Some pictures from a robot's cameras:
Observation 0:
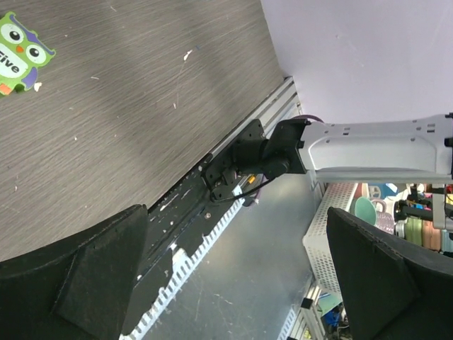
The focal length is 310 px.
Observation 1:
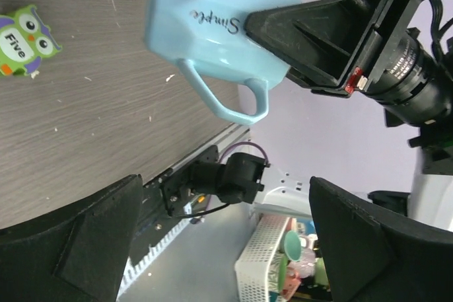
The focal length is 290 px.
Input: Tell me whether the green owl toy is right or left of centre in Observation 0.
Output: left
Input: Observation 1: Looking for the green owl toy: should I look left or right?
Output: left
